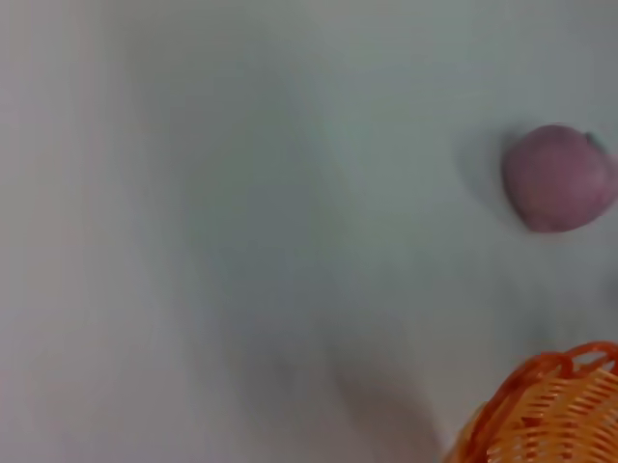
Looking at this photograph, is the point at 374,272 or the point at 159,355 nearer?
the point at 159,355

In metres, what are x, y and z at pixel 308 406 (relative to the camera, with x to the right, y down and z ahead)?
(0.002, 0.069, 0.236)

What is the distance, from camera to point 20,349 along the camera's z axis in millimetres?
188

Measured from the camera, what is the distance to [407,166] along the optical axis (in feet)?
0.990

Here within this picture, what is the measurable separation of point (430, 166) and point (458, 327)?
0.085 m

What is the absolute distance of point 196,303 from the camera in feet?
0.731

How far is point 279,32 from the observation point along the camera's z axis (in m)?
0.283

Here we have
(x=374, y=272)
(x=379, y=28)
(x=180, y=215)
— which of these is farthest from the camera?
(x=379, y=28)

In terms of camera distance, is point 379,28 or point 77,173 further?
point 379,28

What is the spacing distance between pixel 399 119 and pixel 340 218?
2.87 inches

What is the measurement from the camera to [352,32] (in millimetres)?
308

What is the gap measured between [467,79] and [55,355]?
268 mm

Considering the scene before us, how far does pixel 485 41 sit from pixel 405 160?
4.67 inches

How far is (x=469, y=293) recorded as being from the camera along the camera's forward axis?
29.9cm

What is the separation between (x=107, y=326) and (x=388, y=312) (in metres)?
0.125

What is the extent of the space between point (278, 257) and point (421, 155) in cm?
10.8

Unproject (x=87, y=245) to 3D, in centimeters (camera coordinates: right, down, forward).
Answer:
(-7.6, 0.4, 20.8)

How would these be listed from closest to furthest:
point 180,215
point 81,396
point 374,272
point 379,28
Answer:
point 81,396 → point 180,215 → point 374,272 → point 379,28

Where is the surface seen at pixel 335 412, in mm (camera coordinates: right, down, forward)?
(13, 73, 241)

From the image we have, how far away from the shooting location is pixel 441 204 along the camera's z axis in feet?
1.008

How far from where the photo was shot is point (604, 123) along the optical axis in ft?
1.352

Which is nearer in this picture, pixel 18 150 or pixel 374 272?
pixel 18 150

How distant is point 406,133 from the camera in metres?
0.308
